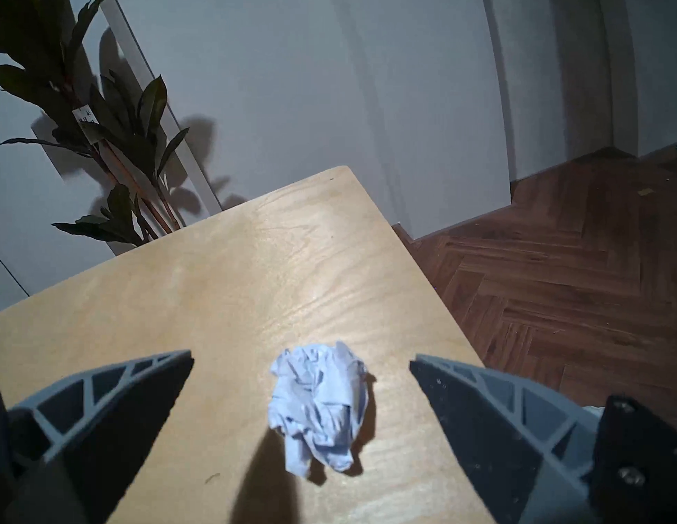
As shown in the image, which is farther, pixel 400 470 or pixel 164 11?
pixel 164 11

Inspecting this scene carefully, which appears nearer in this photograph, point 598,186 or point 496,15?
point 496,15

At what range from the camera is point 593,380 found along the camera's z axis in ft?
2.659

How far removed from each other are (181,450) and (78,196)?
151.4 centimetres

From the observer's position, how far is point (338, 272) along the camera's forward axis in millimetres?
230

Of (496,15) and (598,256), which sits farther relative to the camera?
(496,15)

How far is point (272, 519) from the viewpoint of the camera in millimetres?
114

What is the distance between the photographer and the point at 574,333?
94.1 centimetres

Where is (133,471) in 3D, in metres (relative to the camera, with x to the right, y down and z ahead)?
(-0.051, 0.053, 0.073)

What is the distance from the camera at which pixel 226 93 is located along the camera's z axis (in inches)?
51.75

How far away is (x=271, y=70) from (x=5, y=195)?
142.0 centimetres

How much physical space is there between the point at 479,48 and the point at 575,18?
26.62 inches

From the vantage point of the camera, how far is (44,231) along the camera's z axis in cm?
142.6

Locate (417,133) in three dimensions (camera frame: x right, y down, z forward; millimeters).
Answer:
(319, -512, 1344)

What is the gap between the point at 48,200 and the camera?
4.449ft

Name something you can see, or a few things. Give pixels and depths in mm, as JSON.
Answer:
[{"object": "table", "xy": [200, 303], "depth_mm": 253}, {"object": "crumpled paper ball", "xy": [315, 403], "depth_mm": 127}]

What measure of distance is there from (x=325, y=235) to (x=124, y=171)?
3.804ft

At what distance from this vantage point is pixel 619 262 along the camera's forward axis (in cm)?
107.8
